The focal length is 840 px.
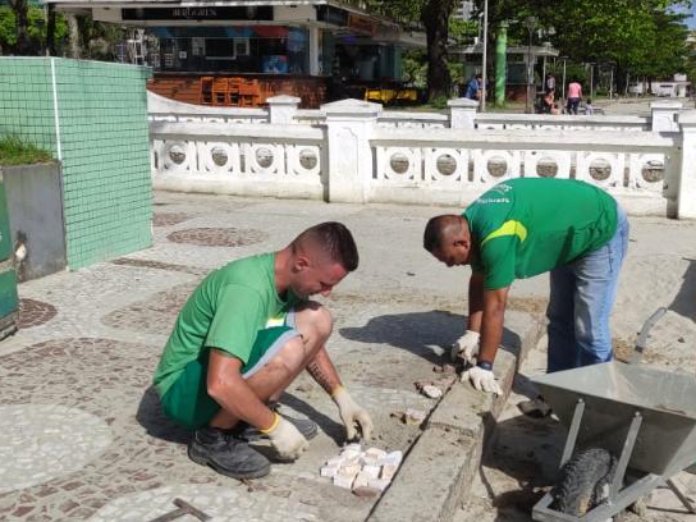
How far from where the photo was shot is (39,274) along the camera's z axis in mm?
6634

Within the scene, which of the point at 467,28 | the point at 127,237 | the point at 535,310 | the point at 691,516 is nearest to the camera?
the point at 691,516

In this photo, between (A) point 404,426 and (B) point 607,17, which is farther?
(B) point 607,17

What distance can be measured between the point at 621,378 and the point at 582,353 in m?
0.66

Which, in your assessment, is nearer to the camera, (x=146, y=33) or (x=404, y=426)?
(x=404, y=426)

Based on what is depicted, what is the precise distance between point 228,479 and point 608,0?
28094 mm

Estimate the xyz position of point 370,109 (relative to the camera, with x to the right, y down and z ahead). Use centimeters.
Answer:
(30, -200, 1114)

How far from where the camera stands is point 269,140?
11.8 m

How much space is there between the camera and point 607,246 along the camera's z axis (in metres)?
4.22

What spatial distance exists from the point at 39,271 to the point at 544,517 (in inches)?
189

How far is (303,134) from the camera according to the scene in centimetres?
1152

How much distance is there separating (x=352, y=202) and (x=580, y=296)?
728cm

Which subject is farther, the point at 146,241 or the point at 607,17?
the point at 607,17

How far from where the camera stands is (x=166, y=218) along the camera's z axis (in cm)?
1002

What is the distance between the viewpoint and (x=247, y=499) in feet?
10.6

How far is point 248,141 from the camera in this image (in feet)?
39.0

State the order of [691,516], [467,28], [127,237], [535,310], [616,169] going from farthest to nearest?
[467,28], [616,169], [127,237], [535,310], [691,516]

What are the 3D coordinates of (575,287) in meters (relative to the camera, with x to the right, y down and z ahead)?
(1.20, 0.14, 4.39)

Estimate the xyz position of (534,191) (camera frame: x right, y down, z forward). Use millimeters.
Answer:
(902, -338, 4041)

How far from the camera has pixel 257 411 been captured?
10.2 ft

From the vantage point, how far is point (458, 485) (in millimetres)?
3474

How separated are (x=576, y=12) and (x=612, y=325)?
2404 centimetres

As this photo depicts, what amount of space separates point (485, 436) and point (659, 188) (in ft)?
24.4
